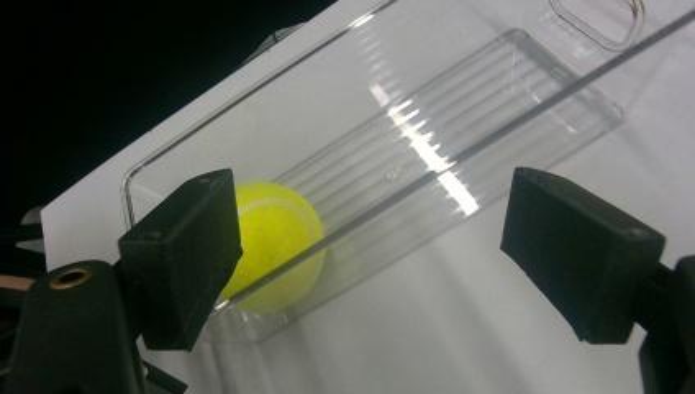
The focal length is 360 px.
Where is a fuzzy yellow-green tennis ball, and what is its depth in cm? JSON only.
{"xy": [281, 227], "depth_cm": 16.7}
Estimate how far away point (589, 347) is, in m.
0.160
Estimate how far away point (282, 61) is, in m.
0.303
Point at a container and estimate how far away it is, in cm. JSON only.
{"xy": [456, 91], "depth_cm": 23.3}
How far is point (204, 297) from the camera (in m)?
0.080
